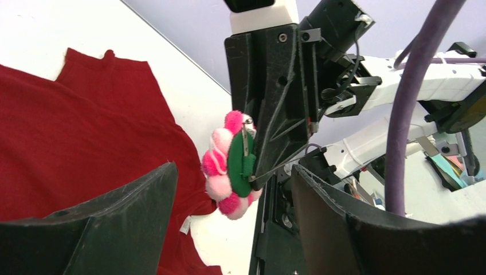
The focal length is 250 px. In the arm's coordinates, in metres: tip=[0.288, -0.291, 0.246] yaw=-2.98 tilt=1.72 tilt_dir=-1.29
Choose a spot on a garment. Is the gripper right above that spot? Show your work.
Garment: pixel (88, 121)
Going straight down, the gripper lands at: (233, 168)
Offset right in the picture: about -0.102 m
Offset up in the picture: about 0.193 m
Picture right, in the arm's axes = (cos(yaw), sin(yaw)) = (cos(-2.98), sin(-2.98)) = (-0.987, -0.161)
Picture up, in the arm's axes = (-sin(yaw), cos(yaw)) = (0.161, -0.987)
Move = offset right * picture right + offset up * picture up = -0.102 * (-0.987, -0.161) + 0.193 * (0.161, -0.987) = (0.132, -0.174) m
New position = tip + move = (0.288, -0.291) + (0.132, -0.174) = (0.420, -0.465) m
Distance to move = sqrt(0.132^2 + (-0.174)^2) = 0.218 m
Lined up (within 0.02 m)? 0.218 >= 0.02, so no
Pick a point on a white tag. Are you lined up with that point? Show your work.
White tag: pixel (186, 226)
Going straight down, the gripper lands at: (233, 168)
Offset right in the picture: about 0.090 m (as if seen from straight overhead; perspective puts the point's pixel left of the landing spot)
Offset up in the picture: about 0.099 m (as if seen from straight overhead; perspective puts the point's pixel below the landing spot)
Picture right, in the arm's axes = (cos(yaw), sin(yaw)) = (cos(-2.98), sin(-2.98)) = (-0.987, -0.161)
Picture up, in the arm's axes = (-sin(yaw), cos(yaw)) = (0.161, -0.987)
Move = offset right * picture right + offset up * picture up = 0.090 * (-0.987, -0.161) + 0.099 * (0.161, -0.987) = (-0.073, -0.112) m
New position = tip + move = (0.288, -0.291) + (-0.073, -0.112) = (0.215, -0.403) m
Distance to move = sqrt((-0.073)^2 + (-0.112)^2) = 0.134 m
Lined up (within 0.02 m)? 0.134 >= 0.02, so no
